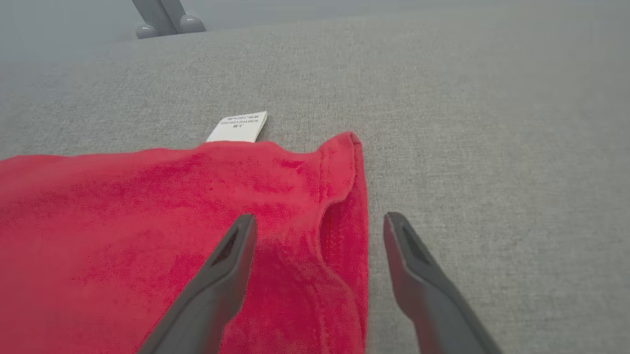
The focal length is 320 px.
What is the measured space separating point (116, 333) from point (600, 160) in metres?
0.221

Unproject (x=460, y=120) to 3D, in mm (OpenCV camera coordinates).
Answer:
(77, -30, 168)

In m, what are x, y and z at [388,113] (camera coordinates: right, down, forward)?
(0.041, -0.035, 0.177)

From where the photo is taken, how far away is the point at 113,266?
13.1 cm

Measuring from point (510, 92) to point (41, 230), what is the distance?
0.251 m

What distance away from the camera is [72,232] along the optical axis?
0.142 meters

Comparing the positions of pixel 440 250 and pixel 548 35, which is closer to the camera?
pixel 440 250

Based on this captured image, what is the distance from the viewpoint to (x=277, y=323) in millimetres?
112

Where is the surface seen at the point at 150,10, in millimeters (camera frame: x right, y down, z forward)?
(-266, -270, 522)

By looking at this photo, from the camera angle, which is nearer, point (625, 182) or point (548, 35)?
point (625, 182)

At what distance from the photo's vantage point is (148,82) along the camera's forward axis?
22.9 cm

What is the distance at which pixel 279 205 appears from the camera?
14.1 cm

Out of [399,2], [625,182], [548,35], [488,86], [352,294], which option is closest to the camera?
[352,294]

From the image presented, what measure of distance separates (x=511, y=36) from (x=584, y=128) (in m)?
0.089

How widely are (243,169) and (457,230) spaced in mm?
100

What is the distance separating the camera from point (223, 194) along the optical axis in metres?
0.148

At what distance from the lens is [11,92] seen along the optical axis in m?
0.253

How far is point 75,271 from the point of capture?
0.131 m

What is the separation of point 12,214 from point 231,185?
10.8 cm

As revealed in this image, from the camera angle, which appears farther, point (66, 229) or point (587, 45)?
point (587, 45)

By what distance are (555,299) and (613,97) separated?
0.129m

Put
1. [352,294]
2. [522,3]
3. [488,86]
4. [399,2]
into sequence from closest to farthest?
[352,294] → [488,86] → [522,3] → [399,2]

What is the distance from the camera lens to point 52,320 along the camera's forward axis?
0.120 metres
